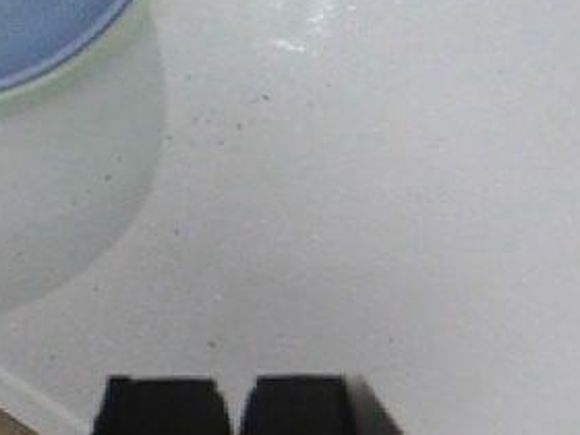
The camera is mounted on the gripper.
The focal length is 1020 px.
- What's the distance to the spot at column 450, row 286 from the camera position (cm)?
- 32.2 centimetres.
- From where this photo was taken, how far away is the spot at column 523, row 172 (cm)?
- 33.2 centimetres.
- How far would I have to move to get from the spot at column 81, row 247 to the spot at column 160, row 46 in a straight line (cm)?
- 7.2 centimetres.
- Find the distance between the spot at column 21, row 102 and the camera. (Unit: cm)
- 32.7 centimetres.
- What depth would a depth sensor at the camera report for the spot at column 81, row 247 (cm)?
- 31.6 centimetres.
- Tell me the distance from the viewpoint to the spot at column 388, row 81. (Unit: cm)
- 33.7 centimetres.
